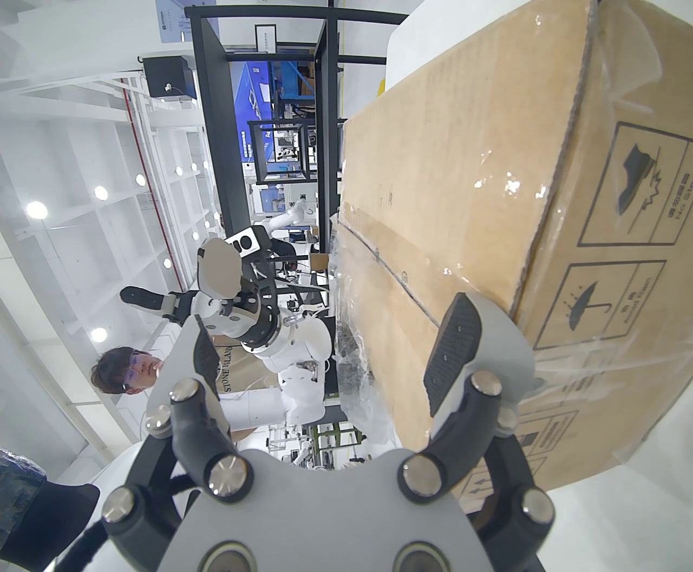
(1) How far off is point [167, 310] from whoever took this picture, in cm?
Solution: 28.6 cm
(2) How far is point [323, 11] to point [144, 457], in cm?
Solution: 90.7 cm
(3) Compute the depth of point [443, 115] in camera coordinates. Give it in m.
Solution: 0.126 m
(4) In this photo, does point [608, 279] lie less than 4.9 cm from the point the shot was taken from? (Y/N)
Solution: N
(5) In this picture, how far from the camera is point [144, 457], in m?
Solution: 0.069 m
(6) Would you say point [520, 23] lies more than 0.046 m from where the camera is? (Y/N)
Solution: Y
